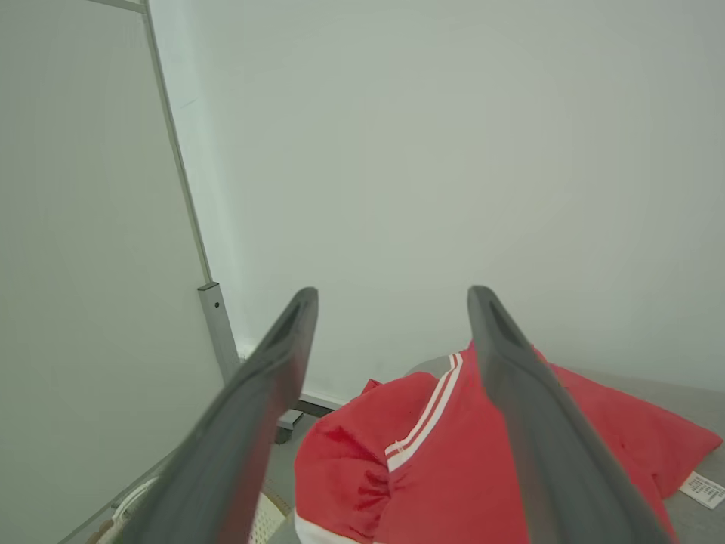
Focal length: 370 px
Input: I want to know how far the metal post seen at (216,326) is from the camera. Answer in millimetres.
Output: 826 mm
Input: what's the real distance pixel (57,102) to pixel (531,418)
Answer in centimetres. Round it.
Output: 76 cm
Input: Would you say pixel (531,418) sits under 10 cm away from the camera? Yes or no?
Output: Yes
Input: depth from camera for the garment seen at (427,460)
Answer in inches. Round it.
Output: 11 in
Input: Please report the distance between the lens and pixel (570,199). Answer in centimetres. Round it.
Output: 51 cm
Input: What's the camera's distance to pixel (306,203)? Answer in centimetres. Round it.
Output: 75 cm
